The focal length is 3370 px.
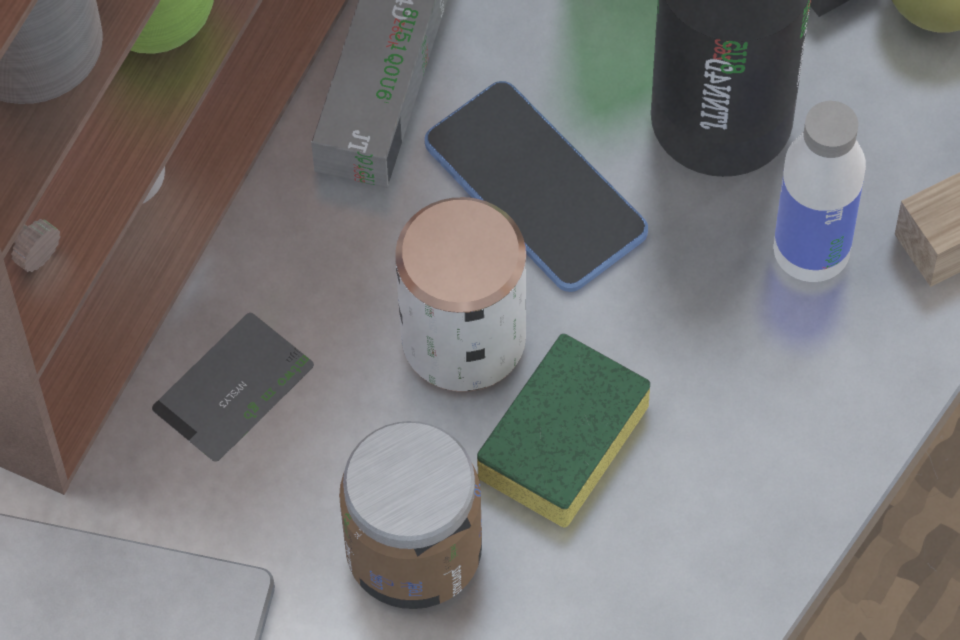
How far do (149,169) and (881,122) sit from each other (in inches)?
18.42

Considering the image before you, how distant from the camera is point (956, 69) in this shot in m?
2.082

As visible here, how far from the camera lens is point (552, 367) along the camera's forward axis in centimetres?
195.6

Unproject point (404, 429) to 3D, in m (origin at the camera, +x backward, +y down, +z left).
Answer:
(-1.866, 0.061, 0.042)

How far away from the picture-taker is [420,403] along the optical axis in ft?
6.502

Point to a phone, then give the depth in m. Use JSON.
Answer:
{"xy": [537, 184], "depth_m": 2.039}

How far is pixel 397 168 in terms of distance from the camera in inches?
80.90

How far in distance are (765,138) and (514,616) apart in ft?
1.092

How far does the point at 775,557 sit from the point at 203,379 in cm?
35.3

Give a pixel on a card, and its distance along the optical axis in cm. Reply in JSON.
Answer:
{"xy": [232, 386], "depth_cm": 198.7}

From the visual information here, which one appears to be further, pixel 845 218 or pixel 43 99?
pixel 845 218

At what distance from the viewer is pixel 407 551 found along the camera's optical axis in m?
1.850

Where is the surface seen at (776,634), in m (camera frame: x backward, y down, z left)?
(-1.912, 0.179, -0.168)

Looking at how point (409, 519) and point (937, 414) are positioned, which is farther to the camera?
point (937, 414)

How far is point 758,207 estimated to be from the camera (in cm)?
203.9

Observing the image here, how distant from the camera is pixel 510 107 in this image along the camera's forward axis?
2064mm

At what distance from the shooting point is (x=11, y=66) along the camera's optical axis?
5.628 ft

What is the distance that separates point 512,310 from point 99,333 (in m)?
0.257
